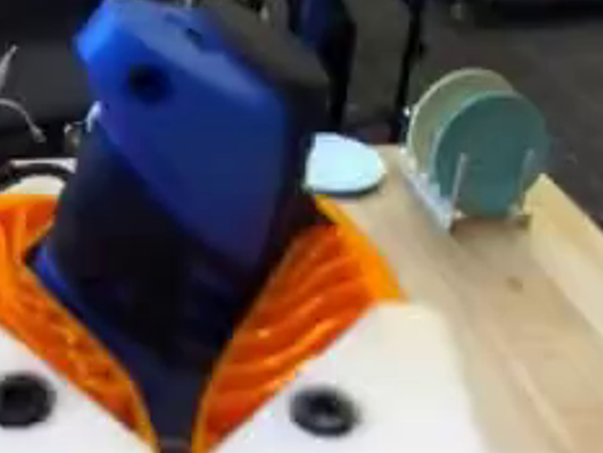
Query: How much distance lies between the spot at pixel (575, 125) and the spot at pixel (537, 68), point to point, in centimetres? Number only.
Result: 42.3
Query: Which is farther away in this picture, the spot at pixel (526, 254) or the spot at pixel (537, 68)?
Result: spot at pixel (537, 68)
Query: What distance is the spot at pixel (575, 125) from the camera at, in centimetres? Number only.
Result: 304.4
